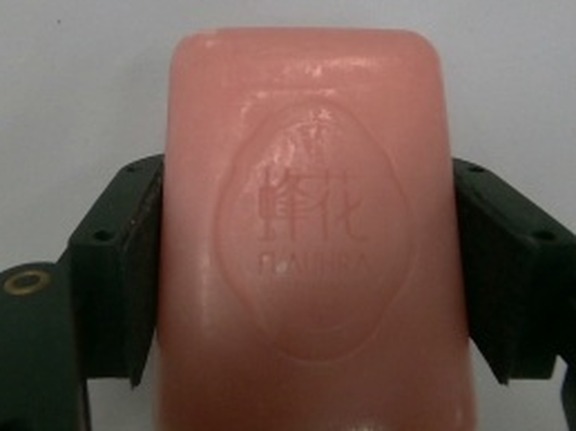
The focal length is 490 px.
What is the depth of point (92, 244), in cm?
6.7
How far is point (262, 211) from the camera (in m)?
0.077
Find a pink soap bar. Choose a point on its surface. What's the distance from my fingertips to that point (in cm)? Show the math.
Where the fingertips would meet: at (291, 191), depth ≈ 11.2 cm
Pink soap bar: at (315, 331), depth ≈ 7.4 cm
Ahead = object depth - fingertip depth = 7.4 - 11.2 = -3.8 cm
Right of the fingertips ≈ 0.0 cm
Down from the fingertips ≈ 1.9 cm
Distance = √(ahead² + right² + down²) = √((-3.8)² + 0.0² + 1.9²) = 4.2 cm
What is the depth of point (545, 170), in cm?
11.1
